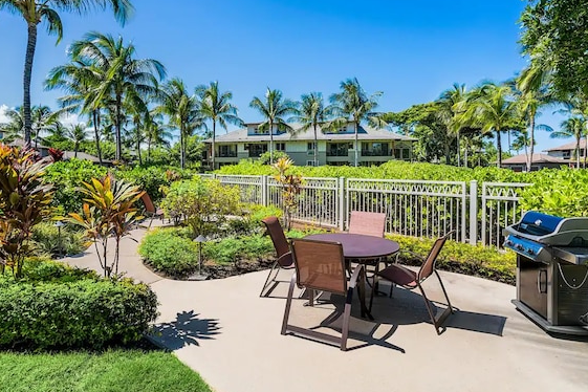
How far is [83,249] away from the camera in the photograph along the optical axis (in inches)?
289

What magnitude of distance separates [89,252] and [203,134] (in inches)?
1954

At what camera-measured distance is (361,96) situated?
124 ft

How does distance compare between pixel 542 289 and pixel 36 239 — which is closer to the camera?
pixel 542 289

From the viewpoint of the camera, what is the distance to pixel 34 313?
3147mm

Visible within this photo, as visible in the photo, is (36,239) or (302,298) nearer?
(302,298)

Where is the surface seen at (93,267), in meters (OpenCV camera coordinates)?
(-3.52, 1.26, 6.20)

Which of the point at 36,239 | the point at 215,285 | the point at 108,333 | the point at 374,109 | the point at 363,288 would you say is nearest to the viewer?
the point at 108,333

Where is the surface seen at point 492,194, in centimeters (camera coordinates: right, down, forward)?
(353, -3, 598)

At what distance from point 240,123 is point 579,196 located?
3721 centimetres

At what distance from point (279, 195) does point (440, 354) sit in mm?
7825

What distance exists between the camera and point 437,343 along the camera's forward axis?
10.9 ft

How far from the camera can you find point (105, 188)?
365 centimetres

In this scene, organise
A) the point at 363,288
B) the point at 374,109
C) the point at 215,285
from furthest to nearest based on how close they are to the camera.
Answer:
the point at 374,109
the point at 215,285
the point at 363,288

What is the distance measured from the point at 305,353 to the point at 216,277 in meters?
2.79

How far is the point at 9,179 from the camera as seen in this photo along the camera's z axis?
3.51m

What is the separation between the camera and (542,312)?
3638 millimetres

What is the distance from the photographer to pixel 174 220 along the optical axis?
955 cm

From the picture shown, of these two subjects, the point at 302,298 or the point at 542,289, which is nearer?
the point at 542,289

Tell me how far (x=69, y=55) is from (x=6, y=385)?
2358 cm

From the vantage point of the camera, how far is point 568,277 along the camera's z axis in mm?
3369

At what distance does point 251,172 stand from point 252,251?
25.5ft

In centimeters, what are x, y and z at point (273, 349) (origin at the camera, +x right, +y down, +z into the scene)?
(-19, 144, 328)
